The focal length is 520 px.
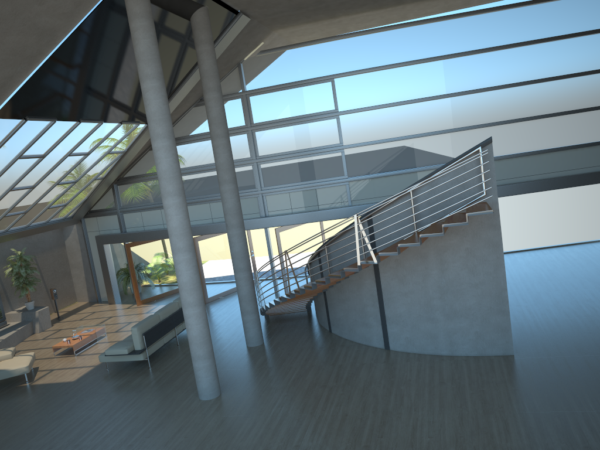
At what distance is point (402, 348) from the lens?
31.1ft

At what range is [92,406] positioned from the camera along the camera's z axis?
9.21 m

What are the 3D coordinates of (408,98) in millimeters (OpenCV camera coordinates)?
(2811, -3284, 13513)

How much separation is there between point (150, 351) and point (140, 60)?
5.92 meters

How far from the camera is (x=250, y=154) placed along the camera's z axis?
1449 centimetres

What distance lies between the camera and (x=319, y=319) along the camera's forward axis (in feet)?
38.5

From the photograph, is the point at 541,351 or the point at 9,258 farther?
the point at 9,258

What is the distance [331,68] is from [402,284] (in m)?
6.89

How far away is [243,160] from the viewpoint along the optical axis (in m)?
14.6

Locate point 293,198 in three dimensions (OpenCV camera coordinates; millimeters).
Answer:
(-171, -739, 14402)

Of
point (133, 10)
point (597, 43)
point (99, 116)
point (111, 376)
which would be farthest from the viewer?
point (597, 43)

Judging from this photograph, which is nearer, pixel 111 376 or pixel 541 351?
pixel 541 351

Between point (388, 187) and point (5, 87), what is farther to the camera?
point (388, 187)

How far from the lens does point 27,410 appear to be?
9472mm

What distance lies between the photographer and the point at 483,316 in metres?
8.69

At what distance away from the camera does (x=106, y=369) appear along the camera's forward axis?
11.0 m

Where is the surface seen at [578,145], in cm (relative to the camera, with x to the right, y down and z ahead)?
(711, -204, 1326)

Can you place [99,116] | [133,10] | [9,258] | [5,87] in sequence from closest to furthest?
1. [133,10]
2. [5,87]
3. [99,116]
4. [9,258]

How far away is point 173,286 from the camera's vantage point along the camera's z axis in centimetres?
1703

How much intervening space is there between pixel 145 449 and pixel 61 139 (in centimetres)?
695

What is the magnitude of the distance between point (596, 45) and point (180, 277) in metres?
11.7

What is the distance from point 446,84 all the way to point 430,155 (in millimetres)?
1842

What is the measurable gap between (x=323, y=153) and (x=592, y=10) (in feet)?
24.6
